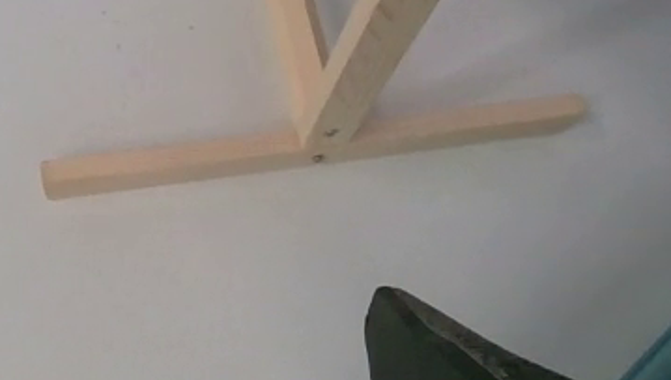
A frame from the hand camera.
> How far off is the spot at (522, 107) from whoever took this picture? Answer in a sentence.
I'd say 44.3cm.
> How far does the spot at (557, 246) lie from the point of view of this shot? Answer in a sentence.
Its depth is about 42.9cm.
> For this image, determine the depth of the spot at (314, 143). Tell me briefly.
Looks like 39.5cm.
